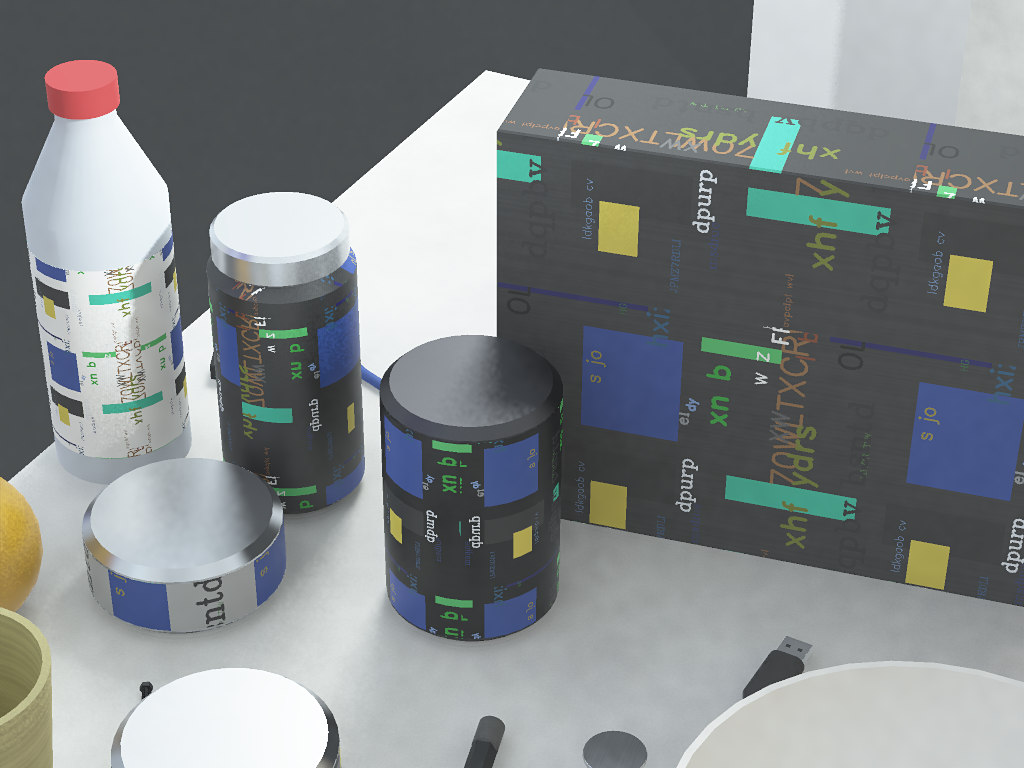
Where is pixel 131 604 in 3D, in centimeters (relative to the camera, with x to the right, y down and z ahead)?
(-15.8, 9.2, 90.4)

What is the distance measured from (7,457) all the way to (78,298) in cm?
123.2

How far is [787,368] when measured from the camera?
2.948 feet

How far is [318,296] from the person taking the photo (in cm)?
91.6

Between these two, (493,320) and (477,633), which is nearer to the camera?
(477,633)

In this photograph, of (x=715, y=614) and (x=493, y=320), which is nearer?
(x=715, y=614)

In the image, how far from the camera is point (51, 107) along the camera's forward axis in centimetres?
91.5

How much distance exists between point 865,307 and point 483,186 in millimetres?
401

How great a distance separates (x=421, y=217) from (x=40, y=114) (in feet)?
5.379

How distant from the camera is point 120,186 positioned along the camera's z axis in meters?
0.925

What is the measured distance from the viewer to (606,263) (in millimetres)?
897

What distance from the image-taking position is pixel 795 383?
901 mm

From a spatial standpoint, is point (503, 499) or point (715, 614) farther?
point (715, 614)

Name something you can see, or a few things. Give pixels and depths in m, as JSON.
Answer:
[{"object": "bottle", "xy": [104, 285], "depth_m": 0.938}]

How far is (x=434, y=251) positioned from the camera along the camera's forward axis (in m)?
1.172

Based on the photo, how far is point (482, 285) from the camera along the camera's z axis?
1143 millimetres

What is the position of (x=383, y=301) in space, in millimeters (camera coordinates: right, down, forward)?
(-67, -43, 1130)

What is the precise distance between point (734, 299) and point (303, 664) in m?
0.232
